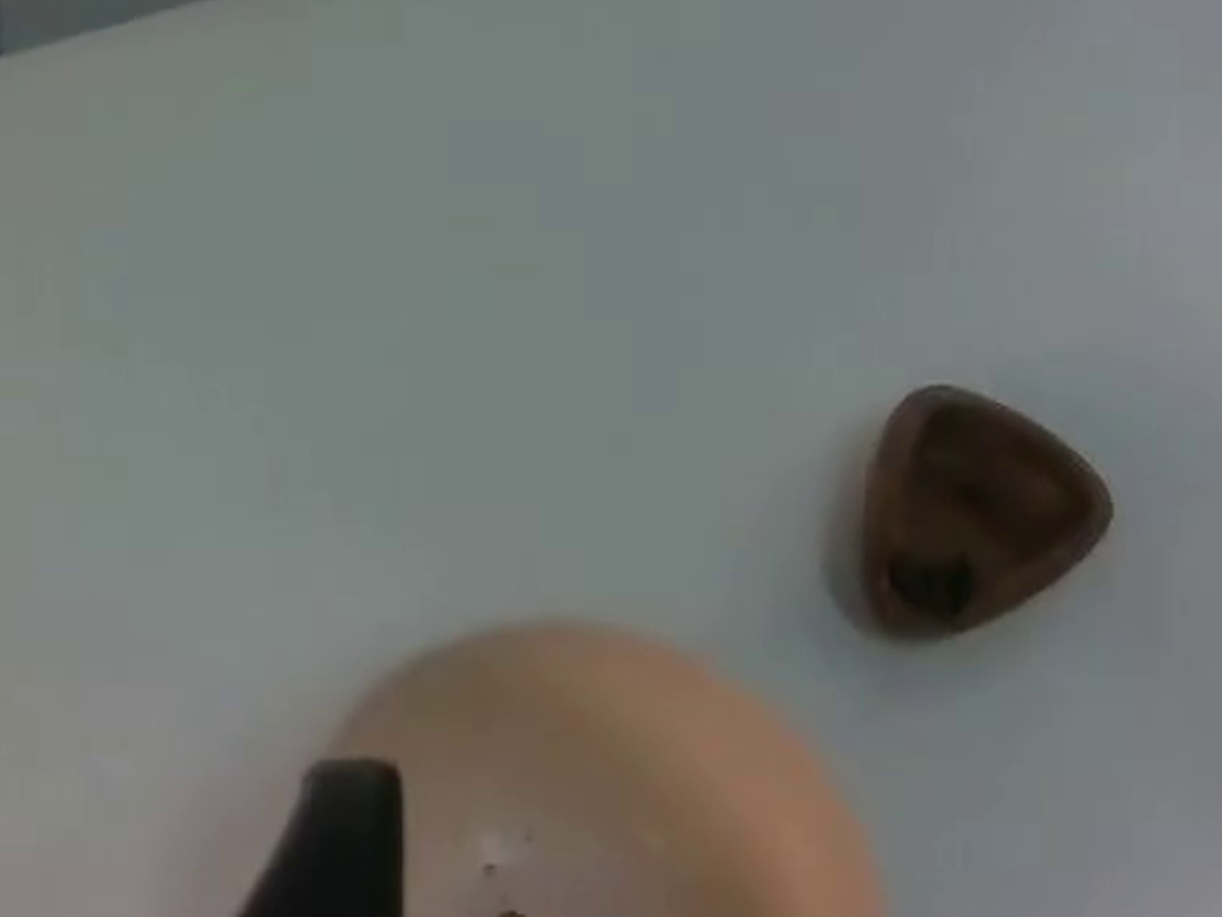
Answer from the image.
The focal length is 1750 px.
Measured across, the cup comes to 2.7 inches.
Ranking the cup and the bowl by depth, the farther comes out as the cup.
